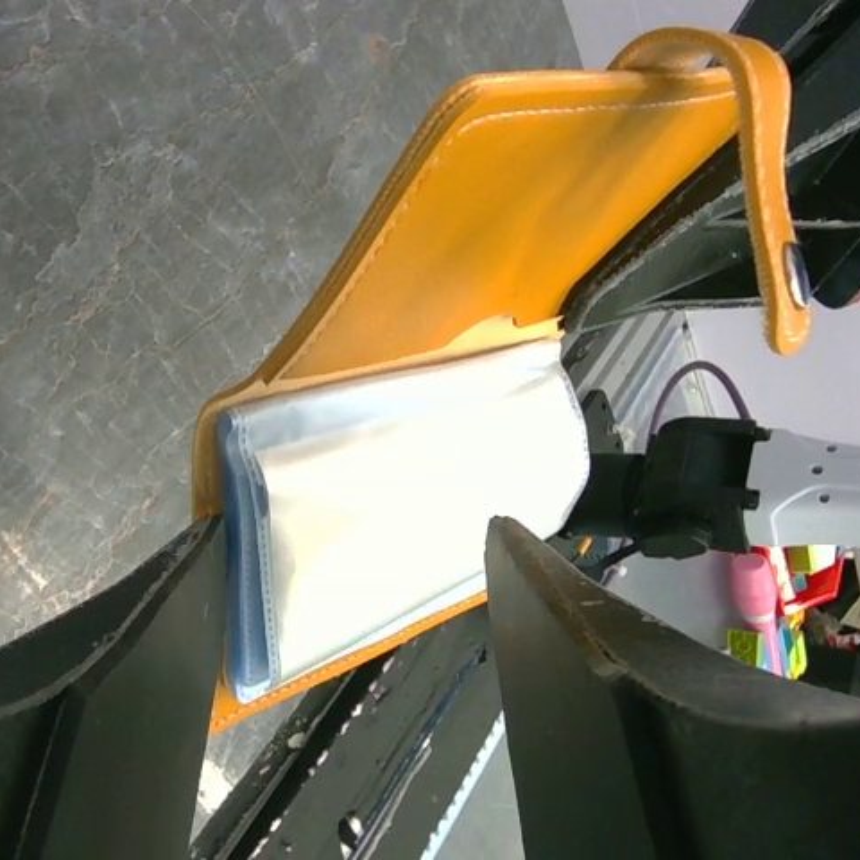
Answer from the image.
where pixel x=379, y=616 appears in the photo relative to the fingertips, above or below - below
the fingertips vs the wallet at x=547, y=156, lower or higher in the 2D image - lower
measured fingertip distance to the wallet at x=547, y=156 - 7.4 cm
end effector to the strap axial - 3.2 cm
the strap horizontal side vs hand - right
